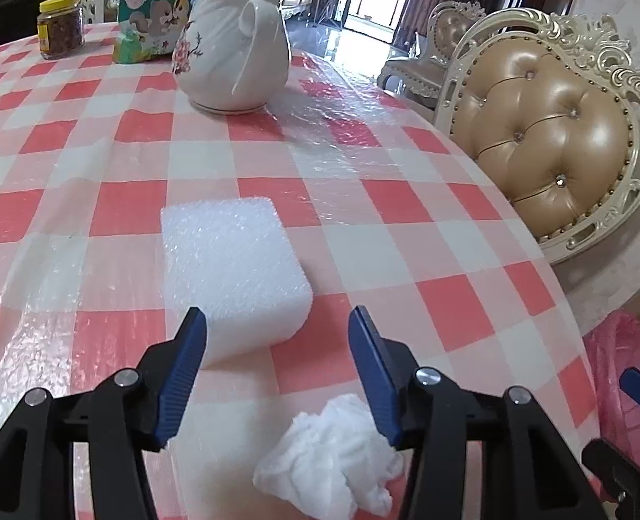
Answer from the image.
- the crumpled white tissue at (332,453) depth (from camera) (cm): 11.6
- depth at the red-and-white checked tablecloth at (15,215) (cm): 16.4
- camera-nearest of the white teapot at (235,45) and the yellow-lidded jar at (60,27): white teapot
- camera-to-white foam block at (235,268) distance (cm): 13.6
- the spot at pixel (504,256) distance from lens (cm): 28.4
- depth at the green snack bag at (153,3) (cm): 28.9
